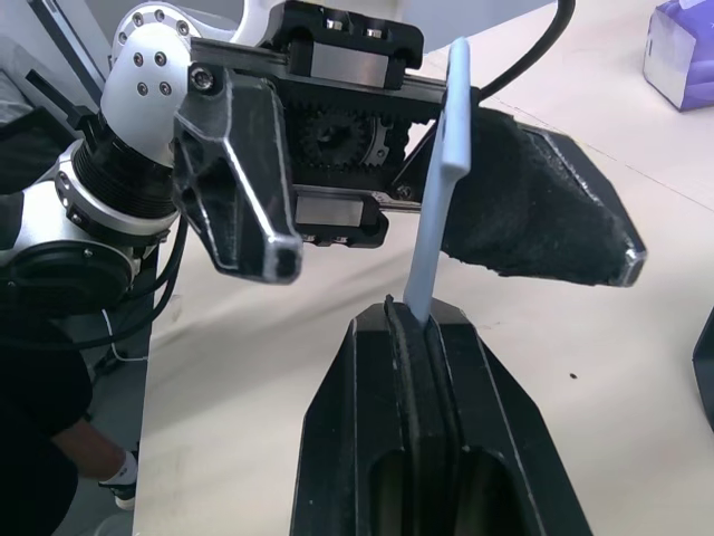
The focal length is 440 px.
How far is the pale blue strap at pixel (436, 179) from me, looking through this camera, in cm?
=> Roughly 7.1 cm
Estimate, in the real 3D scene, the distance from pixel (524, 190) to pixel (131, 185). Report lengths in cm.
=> Roughly 20.0 cm
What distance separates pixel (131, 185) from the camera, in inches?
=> Roughly 8.6 in
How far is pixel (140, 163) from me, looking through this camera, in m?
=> Roughly 0.211 m
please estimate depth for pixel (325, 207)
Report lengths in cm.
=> Roughly 13.2 cm
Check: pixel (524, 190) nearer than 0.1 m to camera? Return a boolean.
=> True
